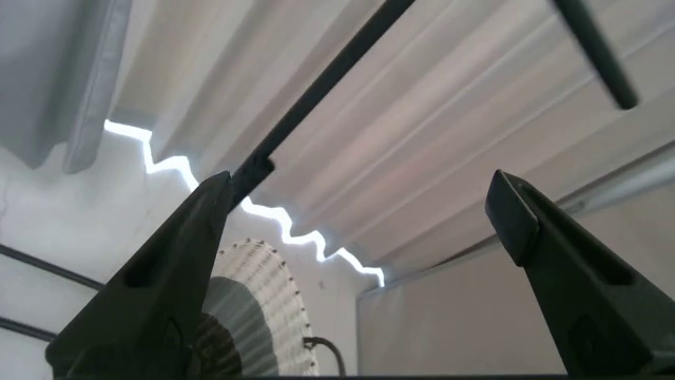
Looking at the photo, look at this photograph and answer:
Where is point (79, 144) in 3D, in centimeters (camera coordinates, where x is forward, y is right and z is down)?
(64.5, -48.7, -9.0)

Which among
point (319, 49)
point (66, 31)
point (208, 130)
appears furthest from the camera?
point (208, 130)

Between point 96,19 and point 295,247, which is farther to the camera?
point 295,247

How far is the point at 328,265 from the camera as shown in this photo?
151.6 cm

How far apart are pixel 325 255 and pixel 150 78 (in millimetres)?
960

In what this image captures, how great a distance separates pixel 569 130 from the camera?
3.488 ft

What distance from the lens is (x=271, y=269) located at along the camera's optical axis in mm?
786

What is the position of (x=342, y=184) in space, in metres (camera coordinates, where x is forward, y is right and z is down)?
(1.289, 0.031, -0.026)

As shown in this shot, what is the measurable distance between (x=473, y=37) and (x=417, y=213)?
68.3 centimetres

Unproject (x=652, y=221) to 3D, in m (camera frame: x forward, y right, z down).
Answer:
(0.919, 0.877, 0.082)

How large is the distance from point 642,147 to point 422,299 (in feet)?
2.913

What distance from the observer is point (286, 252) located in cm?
139.2

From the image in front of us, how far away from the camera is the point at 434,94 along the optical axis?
1.022 m

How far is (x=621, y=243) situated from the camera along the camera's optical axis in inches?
37.39

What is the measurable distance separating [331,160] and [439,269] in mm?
611

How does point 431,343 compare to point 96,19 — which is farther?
point 431,343

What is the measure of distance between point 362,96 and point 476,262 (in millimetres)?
739

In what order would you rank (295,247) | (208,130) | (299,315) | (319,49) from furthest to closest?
1. (295,247)
2. (208,130)
3. (319,49)
4. (299,315)

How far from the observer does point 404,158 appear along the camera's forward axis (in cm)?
118.4

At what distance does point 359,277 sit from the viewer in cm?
161.5

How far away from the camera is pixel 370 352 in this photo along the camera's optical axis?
133.7cm

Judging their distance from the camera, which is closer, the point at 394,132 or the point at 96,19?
the point at 96,19

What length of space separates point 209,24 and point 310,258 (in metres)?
0.950
